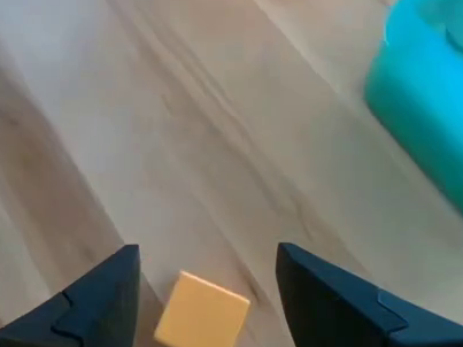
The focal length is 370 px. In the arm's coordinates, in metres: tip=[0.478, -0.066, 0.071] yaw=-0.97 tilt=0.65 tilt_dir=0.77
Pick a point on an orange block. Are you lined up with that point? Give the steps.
Orange block: pixel (200, 321)
Where the gripper would land if lowered vertically: (219, 276)
Offset right in the picture ≈ -0.007 m
Offset up in the picture ≈ -0.019 m
Picture right, in the arm's axes = (cos(yaw), sin(yaw)) = (cos(-0.97), sin(-0.97)) = (0.565, -0.825)
Picture up, in the arm's axes = (-sin(yaw), cos(yaw)) = (0.825, 0.565)
Move = offset right * picture right + offset up * picture up = -0.007 * (0.565, -0.825) + (-0.019) * (0.825, 0.565) = (-0.020, -0.005) m
Target = tip + move = (0.478, -0.066) + (-0.020, -0.005) = (0.458, -0.071) m
Length of the move = sqrt((-0.020)^2 + (-0.005)^2) = 0.021 m
Lined up (within 0.02 m)? 0.021 >= 0.02, so no
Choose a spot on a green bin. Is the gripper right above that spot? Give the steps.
Green bin: pixel (462, 137)
Where the gripper would land if lowered vertically: (219, 276)
Offset right in the picture ≈ 0.099 m
Offset up in the picture ≈ 0.051 m
Picture right, in the arm's axes = (cos(yaw), sin(yaw)) = (cos(-0.97), sin(-0.97)) = (0.565, -0.825)
Picture up, in the arm's axes = (-sin(yaw), cos(yaw)) = (0.825, 0.565)
Move = offset right * picture right + offset up * picture up = 0.099 * (0.565, -0.825) + 0.051 * (0.825, 0.565) = (0.098, -0.053) m
Target = tip + move = (0.478, -0.066) + (0.098, -0.053) = (0.576, -0.119) m
Length of the move = sqrt(0.098^2 + (-0.053)^2) = 0.111 m
Lined up (within 0.02 m)? 0.111 >= 0.02, so no
